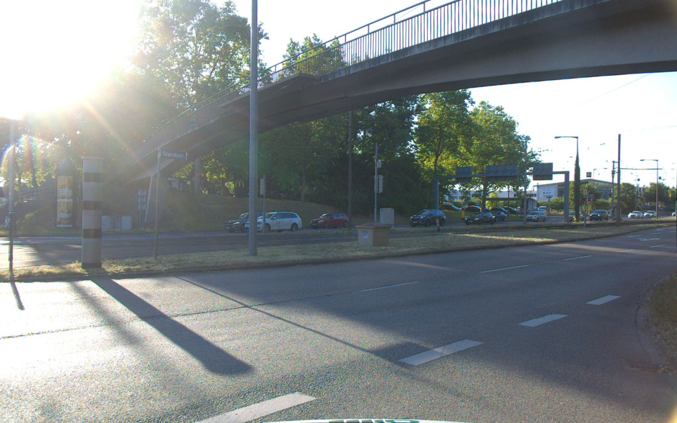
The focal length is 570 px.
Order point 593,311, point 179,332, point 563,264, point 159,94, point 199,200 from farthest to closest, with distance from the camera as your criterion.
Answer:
point 199,200 → point 159,94 → point 563,264 → point 593,311 → point 179,332

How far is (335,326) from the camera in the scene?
25.4ft

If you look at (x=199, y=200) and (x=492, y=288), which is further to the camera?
(x=199, y=200)

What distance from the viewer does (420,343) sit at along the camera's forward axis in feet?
22.2

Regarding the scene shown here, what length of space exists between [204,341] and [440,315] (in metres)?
3.77

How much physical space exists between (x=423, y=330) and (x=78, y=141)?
2200 inches

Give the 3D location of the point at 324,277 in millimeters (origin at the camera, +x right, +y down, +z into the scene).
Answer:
(-436, 1510, 12929)

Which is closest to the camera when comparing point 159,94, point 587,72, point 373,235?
point 587,72

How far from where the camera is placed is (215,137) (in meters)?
36.7

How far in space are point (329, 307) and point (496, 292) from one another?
3820 millimetres

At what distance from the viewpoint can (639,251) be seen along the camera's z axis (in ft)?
78.8

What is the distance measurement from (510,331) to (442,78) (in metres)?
12.4

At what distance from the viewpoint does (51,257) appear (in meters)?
16.4

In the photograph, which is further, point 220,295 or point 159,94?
point 159,94

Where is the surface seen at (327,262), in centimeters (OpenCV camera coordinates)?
(-47, 148, 1630)

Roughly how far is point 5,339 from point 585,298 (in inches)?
373

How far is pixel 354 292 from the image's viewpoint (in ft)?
36.1

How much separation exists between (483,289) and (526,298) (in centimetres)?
97

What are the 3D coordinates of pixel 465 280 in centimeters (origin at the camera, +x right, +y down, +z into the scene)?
(278, 158, 1305)

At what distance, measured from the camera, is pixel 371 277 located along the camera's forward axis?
43.5ft

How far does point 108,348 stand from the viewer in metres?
6.21

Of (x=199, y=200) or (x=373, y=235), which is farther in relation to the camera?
(x=199, y=200)

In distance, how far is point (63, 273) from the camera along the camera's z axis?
1185cm
